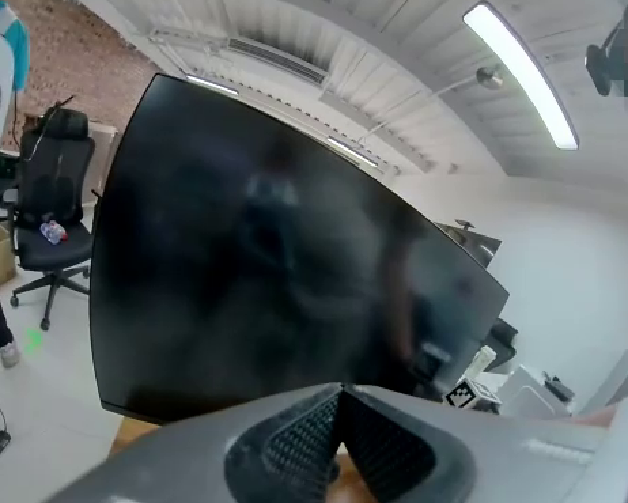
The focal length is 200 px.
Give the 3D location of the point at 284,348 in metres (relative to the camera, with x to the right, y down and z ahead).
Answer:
(-0.033, 0.103, 0.204)

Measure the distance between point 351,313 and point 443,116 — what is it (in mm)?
3079

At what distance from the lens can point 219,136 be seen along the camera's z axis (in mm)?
158

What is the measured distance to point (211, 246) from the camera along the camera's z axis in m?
0.171

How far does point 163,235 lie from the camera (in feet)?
0.523

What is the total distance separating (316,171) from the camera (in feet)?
0.603

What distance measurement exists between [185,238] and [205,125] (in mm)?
95

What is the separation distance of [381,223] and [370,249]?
30 millimetres

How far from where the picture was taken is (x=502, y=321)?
1.359m

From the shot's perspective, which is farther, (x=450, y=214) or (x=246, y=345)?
(x=450, y=214)

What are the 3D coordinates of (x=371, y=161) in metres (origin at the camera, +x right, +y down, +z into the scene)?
(1.211, -2.001, 4.286)

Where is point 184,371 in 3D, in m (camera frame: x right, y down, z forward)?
(-0.142, 0.121, 0.179)

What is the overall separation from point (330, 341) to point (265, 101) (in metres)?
5.620

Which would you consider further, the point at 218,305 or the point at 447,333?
the point at 447,333

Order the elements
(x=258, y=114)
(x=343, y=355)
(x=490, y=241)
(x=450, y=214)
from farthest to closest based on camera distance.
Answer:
1. (x=450, y=214)
2. (x=490, y=241)
3. (x=343, y=355)
4. (x=258, y=114)

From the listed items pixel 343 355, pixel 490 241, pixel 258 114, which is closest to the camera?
pixel 258 114

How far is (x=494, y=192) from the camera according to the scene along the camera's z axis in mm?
2107

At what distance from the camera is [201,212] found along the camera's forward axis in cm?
16.5

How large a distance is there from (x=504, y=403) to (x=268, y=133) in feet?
3.587

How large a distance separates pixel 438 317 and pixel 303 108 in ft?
17.008

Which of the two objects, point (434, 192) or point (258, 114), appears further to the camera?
point (434, 192)

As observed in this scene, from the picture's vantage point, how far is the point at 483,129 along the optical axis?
176.9cm

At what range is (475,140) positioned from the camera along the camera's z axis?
73.43 inches
